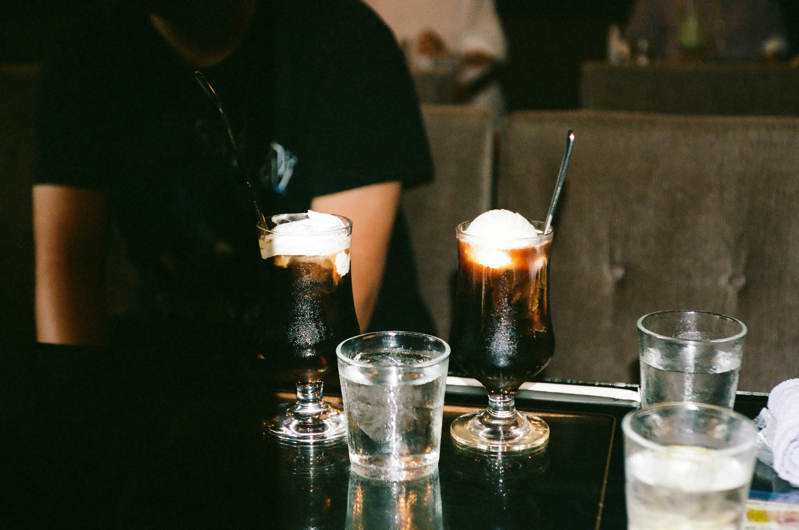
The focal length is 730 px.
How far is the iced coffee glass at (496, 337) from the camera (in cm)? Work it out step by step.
Edges: (508, 239), (495, 452)
True size across the line of sight ~ 19.3 cm
Size in the image = sqrt((508 - 495)**2 + (452 - 239)**2) = 213 px
Distance = focal length * true size / size in the image = 730 * 19.3 / 213 = 66.1 cm
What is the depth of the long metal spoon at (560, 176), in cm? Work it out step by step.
Edges: (573, 130), (547, 233)
True size across the line of sight ~ 10.0 cm
Size in the image = sqrt((573 - 547)**2 + (233 - 130)**2) = 106 px
Distance = focal length * true size / size in the image = 730 * 10.0 / 106 = 68.9 cm
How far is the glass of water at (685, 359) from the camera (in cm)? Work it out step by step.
Edges: (639, 358), (742, 358)
True size across the line of sight ~ 9.0 cm
Size in the image = 742 - 639 = 103 px
Distance = focal length * true size / size in the image = 730 * 9.0 / 103 = 63.8 cm
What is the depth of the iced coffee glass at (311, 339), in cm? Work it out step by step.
Edges: (305, 213), (314, 444)
True size across the line of sight ~ 21.5 cm
Size in the image = sqrt((314 - 305)**2 + (444 - 213)**2) = 231 px
Distance = focal length * true size / size in the image = 730 * 21.5 / 231 = 67.9 cm
